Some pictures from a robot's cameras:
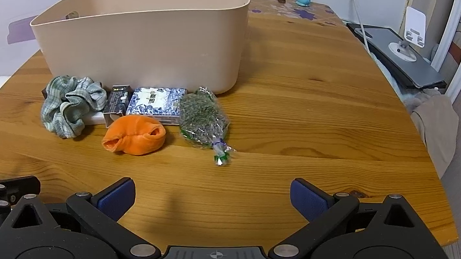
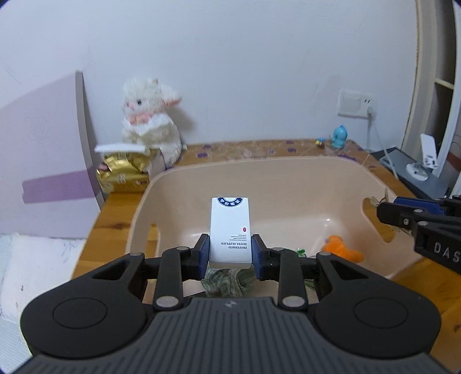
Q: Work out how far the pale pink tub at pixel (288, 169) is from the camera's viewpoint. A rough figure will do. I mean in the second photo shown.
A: 12 inches
